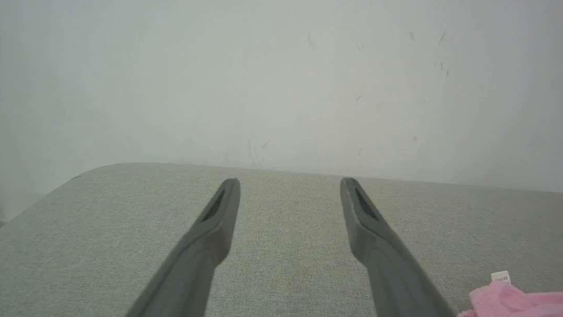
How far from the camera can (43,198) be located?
0.389m

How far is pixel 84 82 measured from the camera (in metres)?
0.557

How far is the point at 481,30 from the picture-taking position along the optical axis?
1.525ft

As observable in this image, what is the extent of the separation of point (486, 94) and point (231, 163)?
60.3 centimetres

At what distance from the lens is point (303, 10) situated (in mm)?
472

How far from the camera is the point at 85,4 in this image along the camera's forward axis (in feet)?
1.593

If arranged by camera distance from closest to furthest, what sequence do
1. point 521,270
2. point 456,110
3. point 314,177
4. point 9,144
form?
point 521,270
point 314,177
point 456,110
point 9,144

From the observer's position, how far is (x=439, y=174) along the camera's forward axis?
2.032 feet

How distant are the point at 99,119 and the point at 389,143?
0.667 meters

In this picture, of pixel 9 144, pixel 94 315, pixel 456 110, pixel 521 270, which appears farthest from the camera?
pixel 9 144

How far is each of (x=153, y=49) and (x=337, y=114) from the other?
15.88 inches

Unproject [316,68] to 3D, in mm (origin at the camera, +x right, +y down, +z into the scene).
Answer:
(72, -186, 520)

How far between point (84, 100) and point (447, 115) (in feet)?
2.656

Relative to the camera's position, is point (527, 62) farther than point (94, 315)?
Yes

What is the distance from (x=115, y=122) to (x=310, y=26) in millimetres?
483

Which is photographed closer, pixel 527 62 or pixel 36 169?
pixel 527 62

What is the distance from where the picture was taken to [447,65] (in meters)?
0.500

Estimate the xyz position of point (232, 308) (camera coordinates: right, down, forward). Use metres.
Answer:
(-0.041, 0.127, 0.222)

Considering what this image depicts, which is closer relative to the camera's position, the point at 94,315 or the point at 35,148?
the point at 94,315

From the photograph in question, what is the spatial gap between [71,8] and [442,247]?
2.439 ft

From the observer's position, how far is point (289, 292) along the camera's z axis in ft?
0.772

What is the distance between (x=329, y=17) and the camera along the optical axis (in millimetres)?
475

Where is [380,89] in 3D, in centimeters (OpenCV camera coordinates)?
(21.2, -14.8, 53.1)
